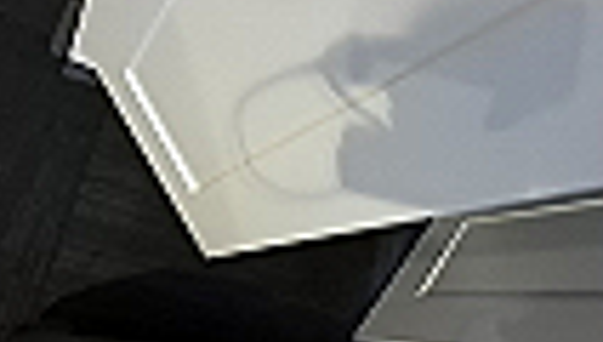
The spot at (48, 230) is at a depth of 778 millimeters.
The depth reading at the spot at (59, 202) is 795 millimeters.
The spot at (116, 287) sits 807 millimeters from the camera.
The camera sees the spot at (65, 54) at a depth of 850 millimeters.
